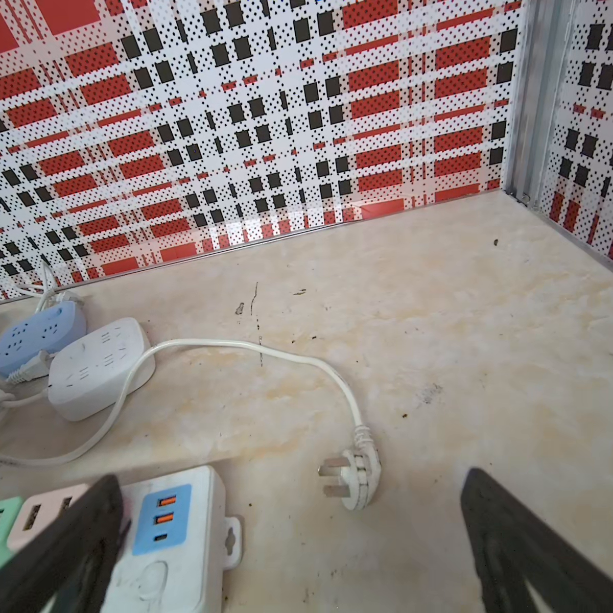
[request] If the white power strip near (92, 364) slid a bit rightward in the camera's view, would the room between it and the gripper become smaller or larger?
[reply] smaller
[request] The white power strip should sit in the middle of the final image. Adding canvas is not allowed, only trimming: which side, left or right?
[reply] right
